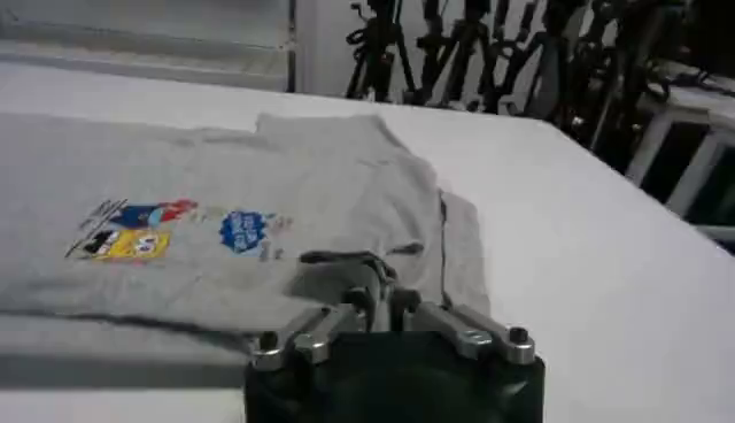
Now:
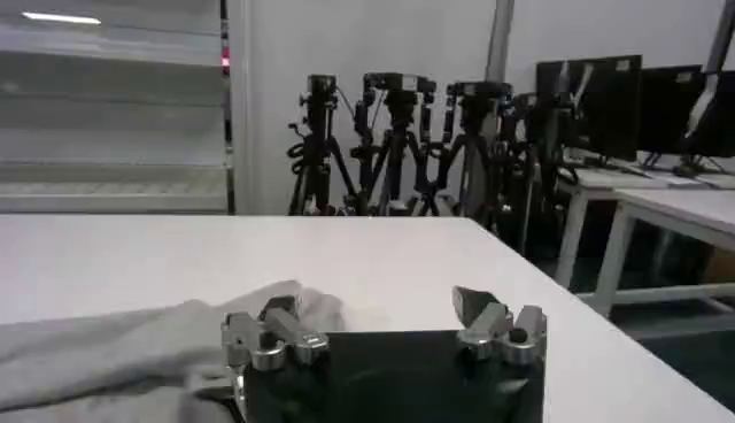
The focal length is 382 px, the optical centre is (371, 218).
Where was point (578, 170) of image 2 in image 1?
[670, 86]
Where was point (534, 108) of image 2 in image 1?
[636, 6]
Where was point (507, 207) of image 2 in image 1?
[578, 120]
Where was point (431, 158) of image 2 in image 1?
[500, 58]
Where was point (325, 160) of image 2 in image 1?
[388, 48]
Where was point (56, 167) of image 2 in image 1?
[118, 35]
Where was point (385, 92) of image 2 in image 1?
out of view
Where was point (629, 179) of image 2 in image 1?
[730, 102]
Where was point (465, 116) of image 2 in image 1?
[551, 8]
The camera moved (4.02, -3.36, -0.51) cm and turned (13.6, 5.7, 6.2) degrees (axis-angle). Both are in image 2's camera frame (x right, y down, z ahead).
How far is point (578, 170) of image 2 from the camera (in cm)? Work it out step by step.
Same point in image 1: (670, 86)
Lens distortion: small
With the camera's turn undone = (670, 86) rotated by (-13.6, -5.7, -6.2) degrees = (589, 161)
Disparity in x = 589 - 578 = 11 px
Pixels from centre = 589 - 371 = 218 px
Depth = (focal length * move right - pixels from centre * move ahead) / disparity = (382 * 4.02 - 218 * (-0.51)) / 11 = (1535.64 - (-111.18)) / 11 = 1646.82 / 11 = 149.7 cm
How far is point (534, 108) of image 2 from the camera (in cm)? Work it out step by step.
Same point in image 1: (636, 6)
Lens distortion: small
With the camera's turn undone = (636, 6) rotated by (-13.6, -5.7, -6.2) degrees = (546, 100)
Disparity in x = 546 - 534 = 12 px
Pixels from centre = 546 - 371 = 175 px
Depth = (focal length * move right - pixels from centre * move ahead) / disparity = (382 * 4.02 - 175 * (-0.51)) / 12 = (1535.64 - (-89.25)) / 12 = 1624.89 / 12 = 135.4 cm
